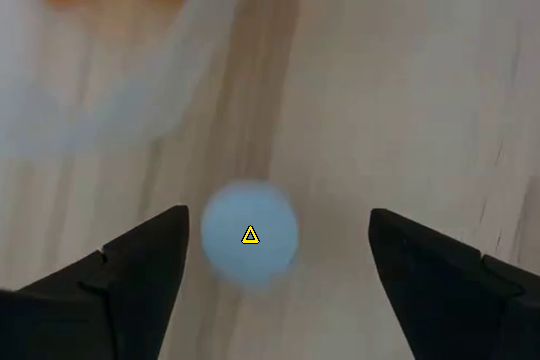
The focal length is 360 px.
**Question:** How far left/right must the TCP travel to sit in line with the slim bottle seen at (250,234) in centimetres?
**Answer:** 1 cm to the left

